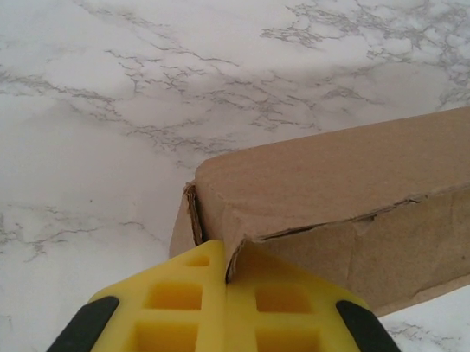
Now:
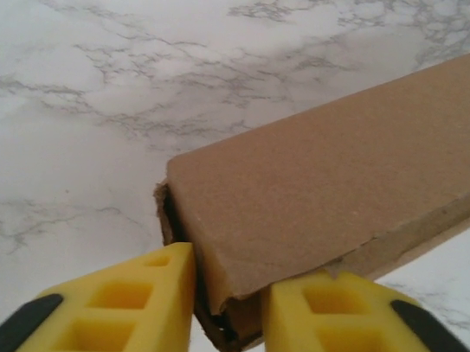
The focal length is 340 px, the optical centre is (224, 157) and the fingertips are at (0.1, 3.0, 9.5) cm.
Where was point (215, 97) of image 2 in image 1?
[244, 118]
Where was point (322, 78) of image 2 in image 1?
[349, 109]
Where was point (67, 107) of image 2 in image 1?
[95, 113]
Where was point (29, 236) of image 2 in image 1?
[49, 245]
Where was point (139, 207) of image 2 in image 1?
[162, 223]
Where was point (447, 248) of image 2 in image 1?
[462, 295]
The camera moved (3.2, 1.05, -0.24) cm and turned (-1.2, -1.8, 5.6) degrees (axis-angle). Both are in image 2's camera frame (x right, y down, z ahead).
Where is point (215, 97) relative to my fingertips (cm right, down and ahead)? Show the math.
Match in image 1: (244, 118)
Lens distortion: small
With the camera's turn undone = (244, 118) rotated by (1.2, 1.8, -5.6) degrees = (251, 108)
Disparity in x = 251 − 215 = 36 px
Pixels from centre = 251 − 224 = 27 px
Depth = (focal length × move right − pixels from centre × move ahead) / disparity = (340 × 3.2 − 27 × (-0.24)) / 36 = (1088 − (-6.48)) / 36 = 1094.48 / 36 = 30.4 cm
Right of the camera = (x − centre x) × depth / focal length = (215 − 224) × 30.4 / 340 = -0.8 cm
Down from the camera = (y − centre y) × depth / focal length = (97 − 157) × 30.4 / 340 = -5.4 cm
From the fingertips = (right, down, depth) − fingertips = (-0.8, -5.4, 30.4) − (0.1, 3.0, 9.5) = (-0.9, -8.4, 20.9) cm
Would closing now pinch that exact spot? no
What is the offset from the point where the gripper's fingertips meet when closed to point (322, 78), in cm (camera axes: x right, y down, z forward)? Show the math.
Match in image 1: (349, 109)
Lens distortion: small
With the camera's turn undone = (349, 109) rotated by (1.2, 1.8, -5.6) degrees = (356, 88)
Disparity in x = 356 − 322 = 34 px
Pixels from centre = 356 − 224 = 132 px
Depth = (focal length × move right − pixels from centre × move ahead) / disparity = (340 × 3.2 − 132 × (-0.24)) / 34 = (1088 − (-31.68)) / 34 = 1119.68 / 34 = 32.9 cm
Right of the camera = (x − centre x) × depth / focal length = (322 − 224) × 32.9 / 340 = 9.5 cm
Down from the camera = (y − centre y) × depth / focal length = (78 − 157) × 32.9 / 340 = -7.6 cm
From the fingertips = (right, down, depth) − fingertips = (9.5, -7.6, 32.9) − (0.1, 3.0, 9.5) = (9.4, -10.6, 23.4) cm
Would closing now pinch that exact spot? no
